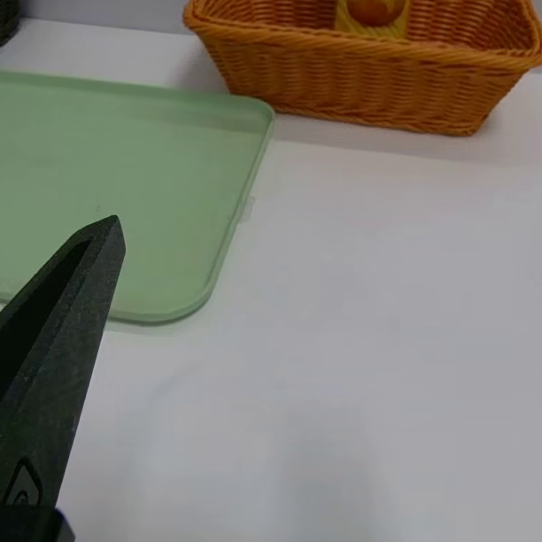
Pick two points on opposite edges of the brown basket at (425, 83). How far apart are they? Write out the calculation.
Real span ≈ 26.7 cm
Edges: (191, 29), (540, 65)
Apparent span = √((540 - 191)² + (65 - 29)²) = 351 px
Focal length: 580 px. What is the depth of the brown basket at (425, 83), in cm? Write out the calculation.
Distance = focal length × real span / apparent span = 580 × 26.7 / 351 = 44.1 cm
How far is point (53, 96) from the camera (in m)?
0.525
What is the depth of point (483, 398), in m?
0.302
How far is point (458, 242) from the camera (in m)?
0.399
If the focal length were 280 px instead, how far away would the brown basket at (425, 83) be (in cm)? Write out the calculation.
Distance = focal length × real span / apparent span = 280 × 26.7 / 351 = 21.3 cm
